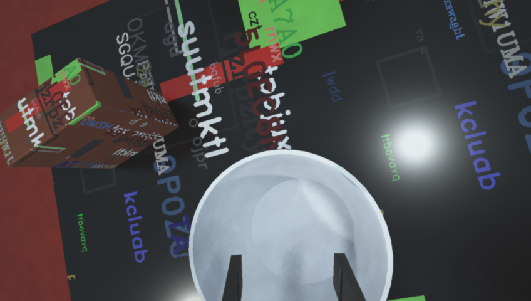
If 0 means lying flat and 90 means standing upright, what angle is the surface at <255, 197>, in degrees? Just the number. 70
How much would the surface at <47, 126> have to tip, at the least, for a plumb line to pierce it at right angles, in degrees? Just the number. 0
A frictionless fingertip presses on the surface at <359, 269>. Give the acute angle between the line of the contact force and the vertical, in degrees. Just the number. 74
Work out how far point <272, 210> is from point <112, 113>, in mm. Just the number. 169
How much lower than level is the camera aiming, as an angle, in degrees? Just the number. 75
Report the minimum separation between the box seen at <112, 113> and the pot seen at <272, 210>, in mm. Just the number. 99
